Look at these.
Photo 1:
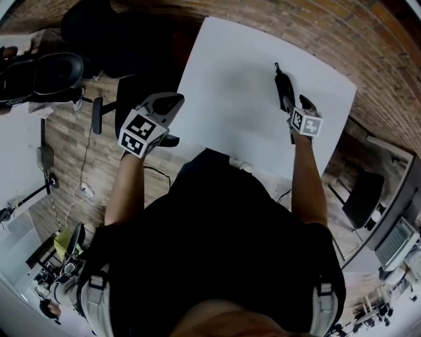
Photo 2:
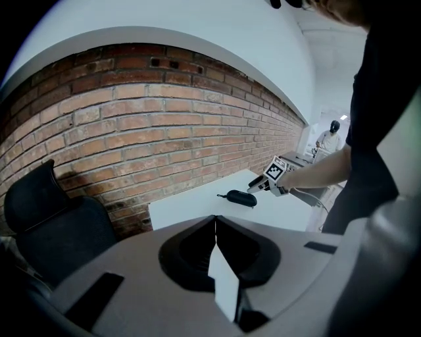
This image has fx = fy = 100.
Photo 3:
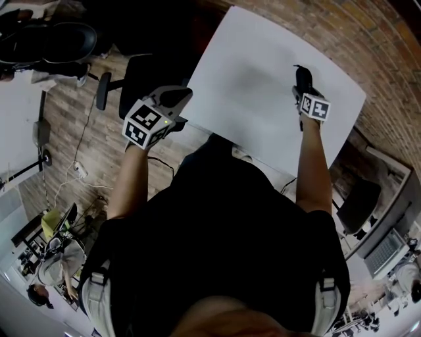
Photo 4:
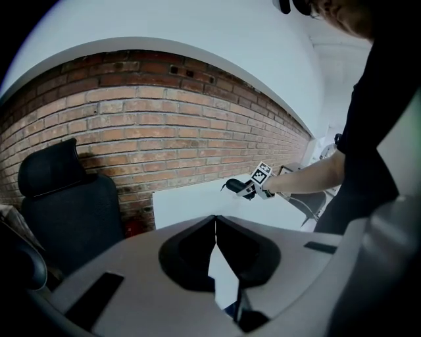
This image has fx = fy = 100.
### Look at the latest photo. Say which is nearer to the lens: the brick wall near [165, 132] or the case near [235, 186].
The brick wall.

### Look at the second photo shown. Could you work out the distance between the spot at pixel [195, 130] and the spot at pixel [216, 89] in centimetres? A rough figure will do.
Around 24 cm.

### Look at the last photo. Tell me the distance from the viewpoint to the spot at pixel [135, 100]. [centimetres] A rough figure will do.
Around 31 cm.

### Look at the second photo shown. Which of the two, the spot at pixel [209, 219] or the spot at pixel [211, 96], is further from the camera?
The spot at pixel [211, 96].

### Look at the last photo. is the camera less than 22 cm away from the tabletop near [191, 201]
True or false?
False.

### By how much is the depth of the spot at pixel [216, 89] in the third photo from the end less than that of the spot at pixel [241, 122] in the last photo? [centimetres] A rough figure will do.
22 cm.

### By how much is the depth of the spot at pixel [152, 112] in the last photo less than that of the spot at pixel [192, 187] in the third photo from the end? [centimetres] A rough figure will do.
23 cm.

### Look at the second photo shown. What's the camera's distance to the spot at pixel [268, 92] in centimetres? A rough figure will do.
Around 64 cm.

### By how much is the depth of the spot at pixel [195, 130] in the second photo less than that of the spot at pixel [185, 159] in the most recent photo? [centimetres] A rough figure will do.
10 cm.

